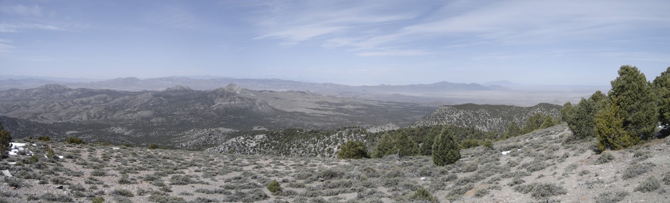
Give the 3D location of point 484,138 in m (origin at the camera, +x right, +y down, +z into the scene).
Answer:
(21.08, 5.28, 46.78)

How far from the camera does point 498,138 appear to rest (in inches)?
1816

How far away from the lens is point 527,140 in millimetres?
28000

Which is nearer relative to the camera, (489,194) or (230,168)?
(489,194)

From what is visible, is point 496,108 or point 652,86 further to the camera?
point 496,108

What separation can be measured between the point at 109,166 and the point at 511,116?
7152cm

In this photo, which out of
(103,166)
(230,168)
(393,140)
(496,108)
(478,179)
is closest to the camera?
(478,179)

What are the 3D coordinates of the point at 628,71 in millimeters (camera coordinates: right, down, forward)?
(13177, -1329, 14883)

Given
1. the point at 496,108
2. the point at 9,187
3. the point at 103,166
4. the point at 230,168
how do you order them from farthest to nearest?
the point at 496,108 > the point at 230,168 > the point at 103,166 > the point at 9,187

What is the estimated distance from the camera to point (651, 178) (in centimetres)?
1004

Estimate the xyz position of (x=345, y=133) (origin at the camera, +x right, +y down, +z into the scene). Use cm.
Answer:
(182, 531, 5534)

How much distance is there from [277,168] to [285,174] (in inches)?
125

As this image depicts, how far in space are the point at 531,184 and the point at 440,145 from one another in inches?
355

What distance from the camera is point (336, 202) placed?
15.2 meters

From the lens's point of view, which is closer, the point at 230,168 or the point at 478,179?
the point at 478,179

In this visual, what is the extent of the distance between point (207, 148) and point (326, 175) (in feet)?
194

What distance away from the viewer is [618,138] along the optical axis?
46.4ft

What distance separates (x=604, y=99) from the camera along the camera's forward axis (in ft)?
55.2

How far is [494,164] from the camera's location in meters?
19.4

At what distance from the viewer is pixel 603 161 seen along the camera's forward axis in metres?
13.3

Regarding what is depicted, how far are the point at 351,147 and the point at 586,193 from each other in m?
25.0

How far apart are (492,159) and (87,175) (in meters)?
23.0

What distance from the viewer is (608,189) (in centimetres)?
1061
